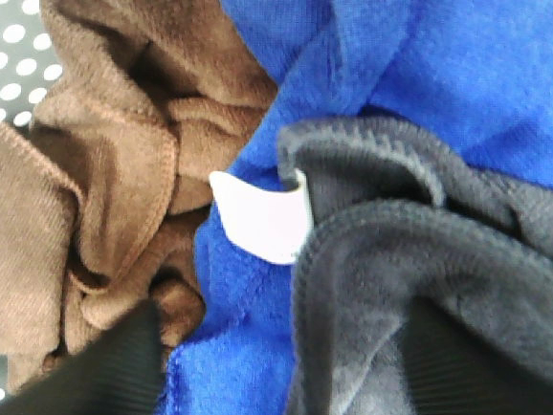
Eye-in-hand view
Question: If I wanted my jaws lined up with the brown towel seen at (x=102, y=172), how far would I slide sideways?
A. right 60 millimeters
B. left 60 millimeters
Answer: B.

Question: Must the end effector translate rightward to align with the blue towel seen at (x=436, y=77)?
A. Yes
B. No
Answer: A.

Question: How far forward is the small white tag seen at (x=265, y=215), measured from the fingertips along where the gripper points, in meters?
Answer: 0.011 meters

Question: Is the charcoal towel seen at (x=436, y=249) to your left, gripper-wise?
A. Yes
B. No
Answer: B.

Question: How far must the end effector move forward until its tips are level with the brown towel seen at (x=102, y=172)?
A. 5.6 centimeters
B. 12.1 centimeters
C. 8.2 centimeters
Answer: A.

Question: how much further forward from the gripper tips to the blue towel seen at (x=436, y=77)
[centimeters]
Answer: 1.0 centimeters

